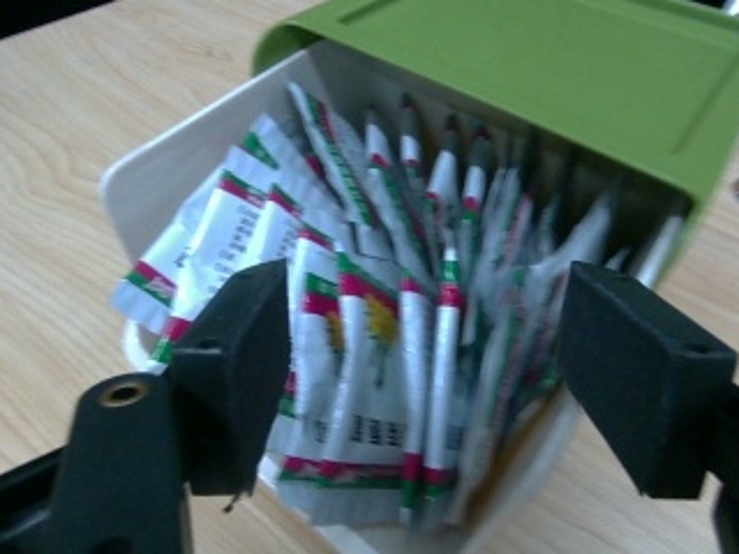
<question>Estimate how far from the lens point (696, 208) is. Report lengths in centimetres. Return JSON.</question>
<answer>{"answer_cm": 11.8}</answer>
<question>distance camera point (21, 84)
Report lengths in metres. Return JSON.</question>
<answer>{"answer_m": 0.374}</answer>
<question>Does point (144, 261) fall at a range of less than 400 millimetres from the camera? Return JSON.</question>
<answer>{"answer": true}</answer>
